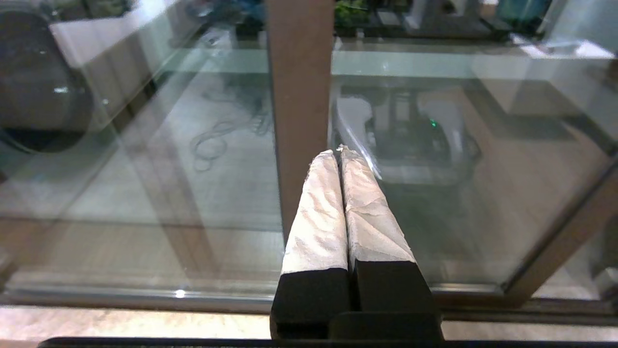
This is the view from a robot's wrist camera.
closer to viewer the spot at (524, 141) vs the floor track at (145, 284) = The spot at (524, 141).
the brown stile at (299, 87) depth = 45.0 centimetres.
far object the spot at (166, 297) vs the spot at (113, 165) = The spot at (166, 297).
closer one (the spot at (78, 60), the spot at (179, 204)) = The spot at (78, 60).
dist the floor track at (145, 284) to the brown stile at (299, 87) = 87.8 centimetres.
